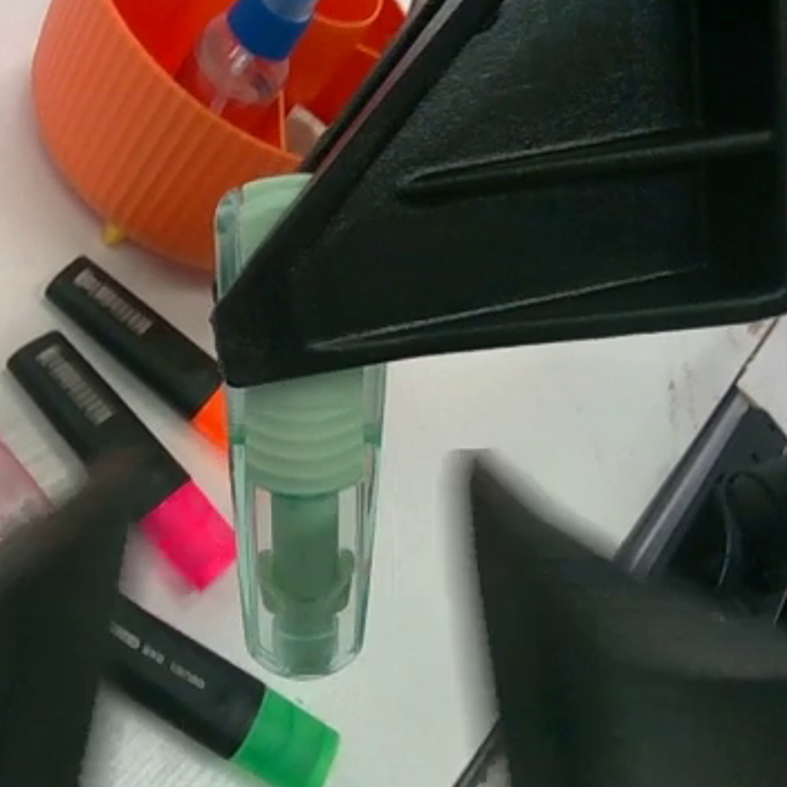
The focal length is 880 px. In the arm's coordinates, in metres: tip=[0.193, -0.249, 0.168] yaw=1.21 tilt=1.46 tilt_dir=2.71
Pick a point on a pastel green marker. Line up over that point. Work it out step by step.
Pastel green marker: pixel (308, 474)
Spot straight below the gripper: (291, 512)
Gap right in the picture: about -0.003 m
Gap up in the picture: about 0.002 m
Picture right, in the arm's axes = (cos(yaw), sin(yaw)) = (cos(1.21), sin(1.21)) = (0.353, 0.936)
Picture up, in the arm's axes = (-sin(yaw), cos(yaw)) = (-0.936, 0.353)
Move = gap right * picture right + gap up * picture up = -0.003 * (0.353, 0.936) + 0.002 * (-0.936, 0.353) = (-0.003, -0.002) m
Goal = tip + move = (0.193, -0.249) + (-0.003, -0.002) = (0.190, -0.251) m
Distance to move = sqrt((-0.003)^2 + (-0.002)^2) = 0.004 m
Lined up before the move (within 0.02 m)? 0.004 < 0.02, so yes
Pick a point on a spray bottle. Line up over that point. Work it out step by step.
Spray bottle: pixel (274, 7)
Spot straight below the gripper: (291, 512)
Gap right in the picture: about 0.001 m
Gap up in the picture: about 0.175 m
Picture right, in the arm's axes = (cos(yaw), sin(yaw)) = (cos(1.21), sin(1.21)) = (0.353, 0.936)
Picture up, in the arm's axes = (-sin(yaw), cos(yaw)) = (-0.936, 0.353)
Move = gap right * picture right + gap up * picture up = 0.001 * (0.353, 0.936) + 0.175 * (-0.936, 0.353) = (-0.163, 0.063) m
Goal = tip + move = (0.193, -0.249) + (-0.163, 0.063) = (0.030, -0.186) m
Distance to move = sqrt((-0.163)^2 + 0.063^2) = 0.175 m
Lined up before the move (within 0.02 m)? 0.175 >= 0.02, so no
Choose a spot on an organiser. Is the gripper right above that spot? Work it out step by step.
Organiser: pixel (146, 70)
Spot straight below the gripper: (291, 512)
Gap right in the picture: about -0.022 m
Gap up in the picture: about 0.179 m
Picture right, in the arm's axes = (cos(yaw), sin(yaw)) = (cos(1.21), sin(1.21)) = (0.353, 0.936)
Picture up, in the arm's axes = (-sin(yaw), cos(yaw)) = (-0.936, 0.353)
Move = gap right * picture right + gap up * picture up = -0.022 * (0.353, 0.936) + 0.179 * (-0.936, 0.353) = (-0.175, 0.043) m
Goal = tip + move = (0.193, -0.249) + (-0.175, 0.043) = (0.018, -0.206) m
Distance to move = sqrt((-0.175)^2 + 0.043^2) = 0.180 m
Lined up (within 0.02 m)? 0.180 >= 0.02, so no
